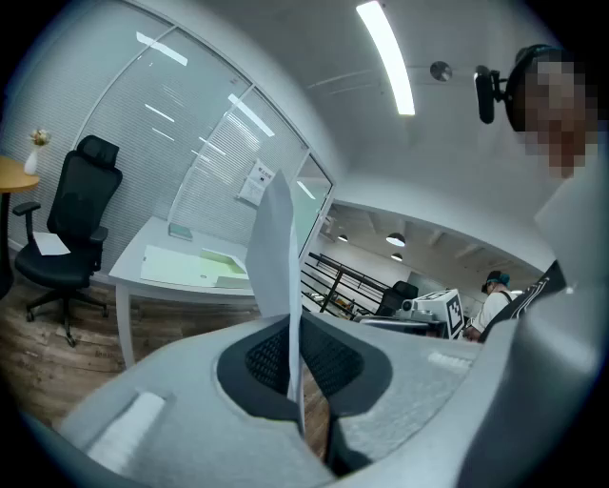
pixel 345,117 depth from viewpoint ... 183.4 cm
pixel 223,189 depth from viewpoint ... 121.2 cm
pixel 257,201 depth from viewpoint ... 152.8 cm
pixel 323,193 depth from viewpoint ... 241.7 cm
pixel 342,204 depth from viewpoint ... 260.5 cm
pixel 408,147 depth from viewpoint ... 179.0 cm
